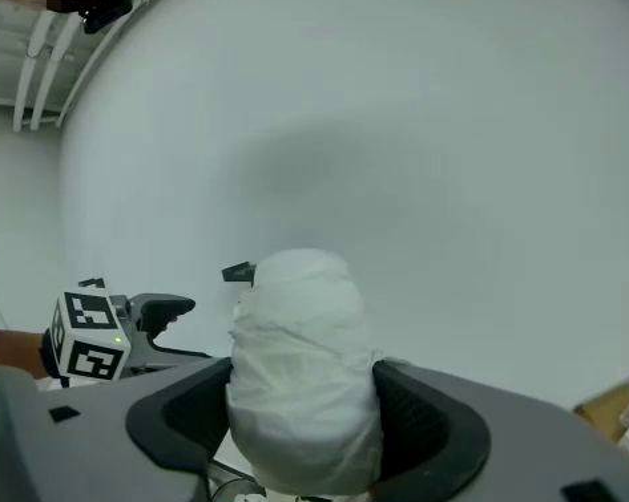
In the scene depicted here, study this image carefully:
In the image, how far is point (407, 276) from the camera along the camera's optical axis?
33.0 centimetres

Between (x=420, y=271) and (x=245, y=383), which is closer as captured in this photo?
(x=245, y=383)

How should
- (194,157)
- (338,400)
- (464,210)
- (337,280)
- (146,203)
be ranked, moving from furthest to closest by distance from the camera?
(146,203) → (194,157) → (464,210) → (337,280) → (338,400)

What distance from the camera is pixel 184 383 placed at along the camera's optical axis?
0.205ft

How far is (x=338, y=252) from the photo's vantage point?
1.172 ft

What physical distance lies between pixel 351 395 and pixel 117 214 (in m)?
0.920

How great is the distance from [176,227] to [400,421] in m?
0.579

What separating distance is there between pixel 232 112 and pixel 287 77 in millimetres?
141

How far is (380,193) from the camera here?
324mm

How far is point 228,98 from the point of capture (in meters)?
0.375

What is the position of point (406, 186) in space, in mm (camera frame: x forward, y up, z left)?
(311, 107, -151)

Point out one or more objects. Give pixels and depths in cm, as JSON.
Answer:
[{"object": "new toilet paper roll", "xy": [302, 365], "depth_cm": 8.4}]

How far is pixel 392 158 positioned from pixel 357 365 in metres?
0.323

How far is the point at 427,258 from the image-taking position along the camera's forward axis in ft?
1.038

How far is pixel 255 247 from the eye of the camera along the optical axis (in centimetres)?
40.2

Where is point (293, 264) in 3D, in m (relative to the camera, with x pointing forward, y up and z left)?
(0.105, -0.007, 0.011)

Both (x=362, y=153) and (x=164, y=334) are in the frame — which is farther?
(x=164, y=334)

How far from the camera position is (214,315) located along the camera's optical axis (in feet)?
1.528
